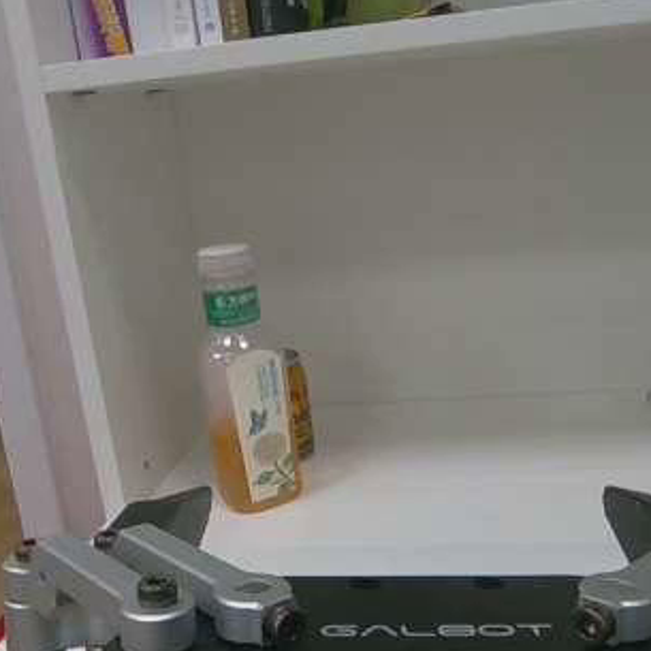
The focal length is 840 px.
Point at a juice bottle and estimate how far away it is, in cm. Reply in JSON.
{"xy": [257, 468], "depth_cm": 63.7}
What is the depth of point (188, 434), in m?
0.790
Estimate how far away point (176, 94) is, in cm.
79.6
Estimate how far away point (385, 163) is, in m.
0.788
